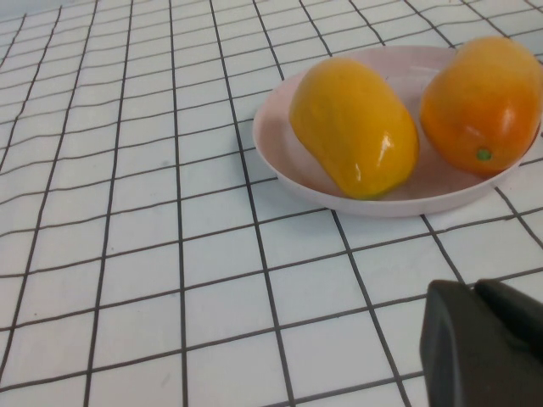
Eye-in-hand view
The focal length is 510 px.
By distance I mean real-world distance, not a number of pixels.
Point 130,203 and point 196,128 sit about 9.1cm from each other.
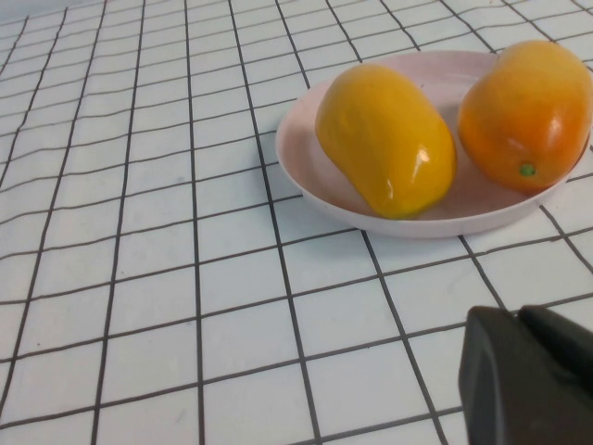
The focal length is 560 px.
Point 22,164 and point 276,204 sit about 21.8cm from each other.
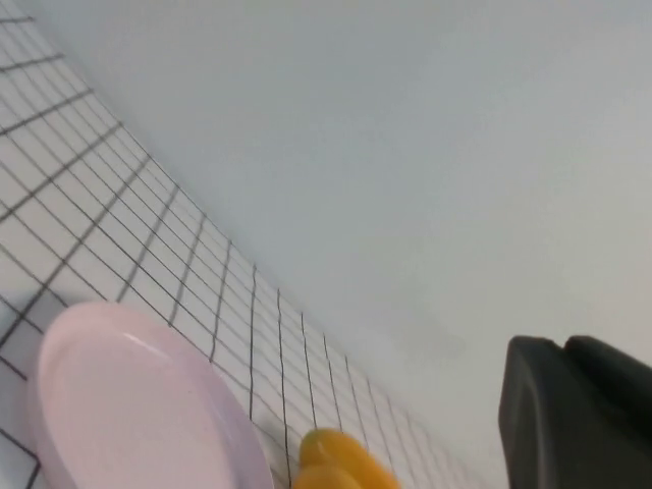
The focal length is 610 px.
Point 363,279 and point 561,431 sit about 71.1cm from each other.
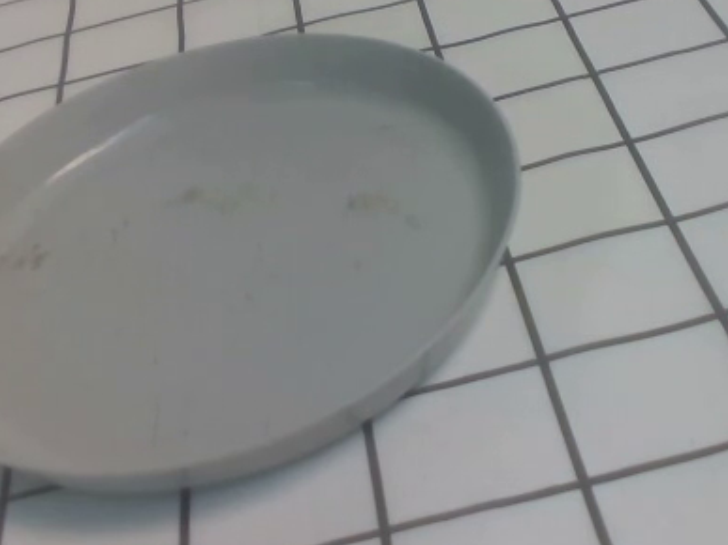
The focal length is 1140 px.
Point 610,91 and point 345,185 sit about 9.6cm from each other.
